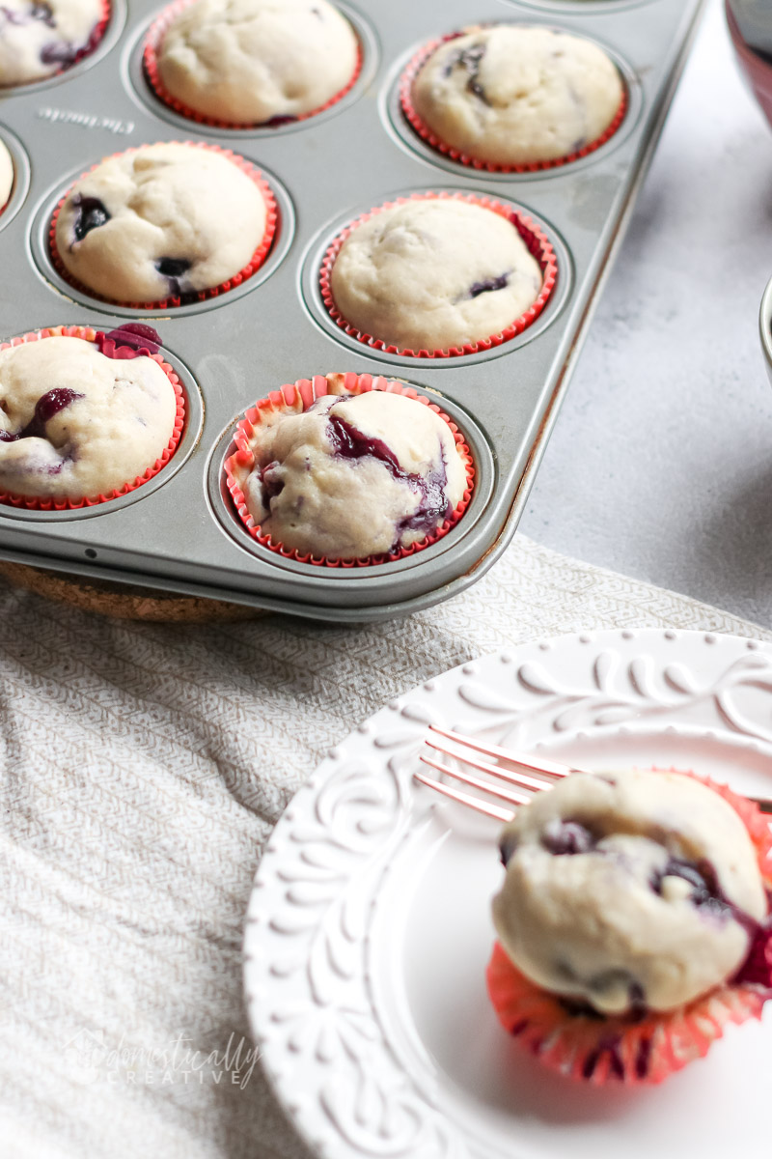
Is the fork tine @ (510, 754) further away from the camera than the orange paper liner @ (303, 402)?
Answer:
No
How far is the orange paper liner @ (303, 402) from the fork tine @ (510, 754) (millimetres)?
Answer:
126 mm
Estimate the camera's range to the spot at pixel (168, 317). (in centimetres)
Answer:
46.9 cm
